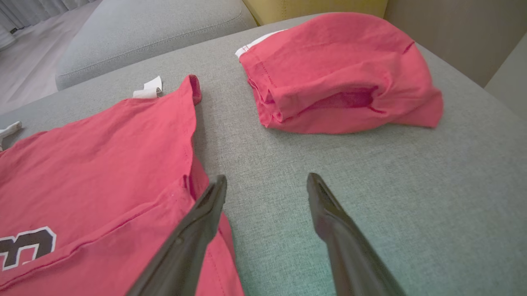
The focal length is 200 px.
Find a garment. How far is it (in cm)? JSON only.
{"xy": [339, 78], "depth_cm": 15.1}
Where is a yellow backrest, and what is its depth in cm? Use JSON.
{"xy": [269, 10], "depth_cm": 48.7}
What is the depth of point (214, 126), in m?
0.20
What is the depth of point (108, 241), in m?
0.15
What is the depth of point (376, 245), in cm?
13.6
